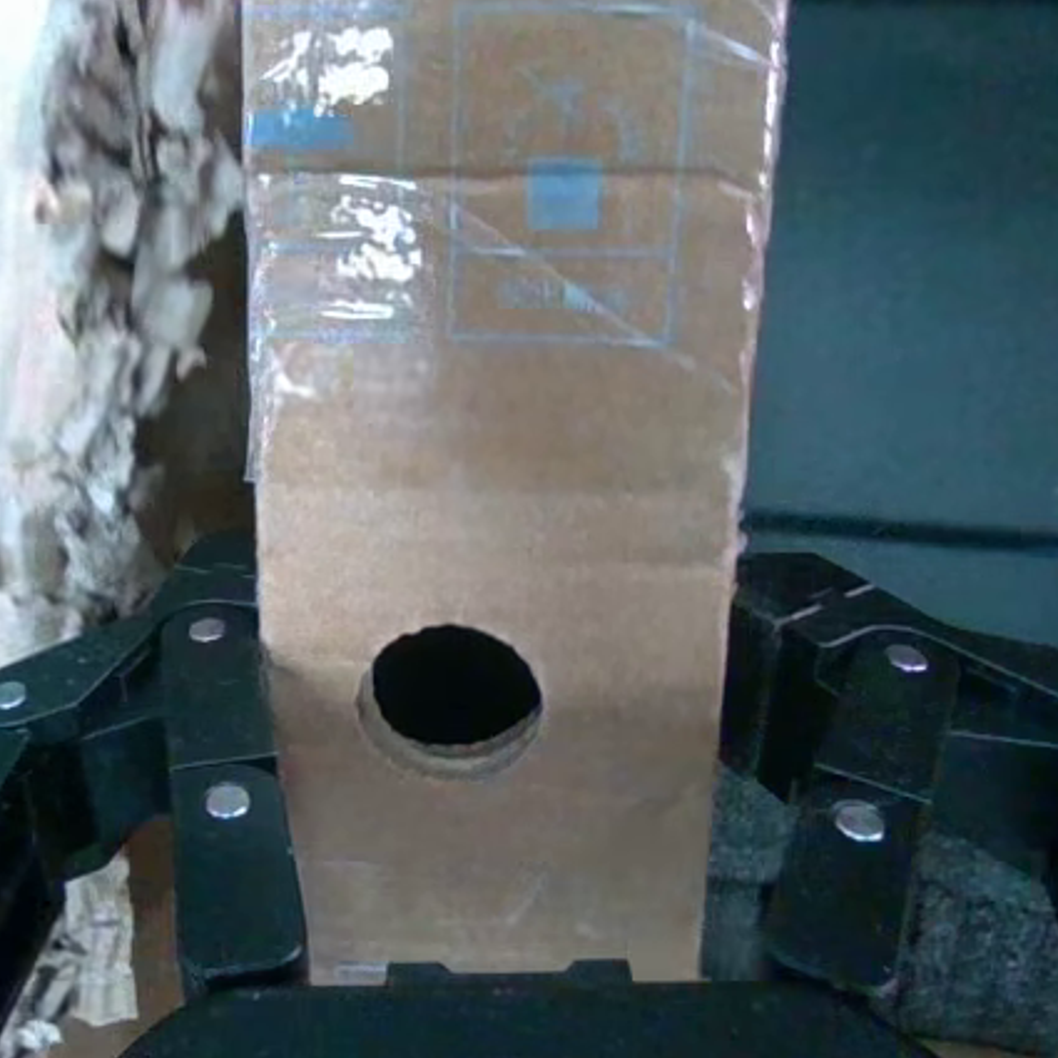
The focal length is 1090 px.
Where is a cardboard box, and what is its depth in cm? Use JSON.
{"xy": [516, 26], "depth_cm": 10.4}
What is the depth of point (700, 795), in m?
0.123
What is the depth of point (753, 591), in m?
0.134
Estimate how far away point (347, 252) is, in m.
0.111
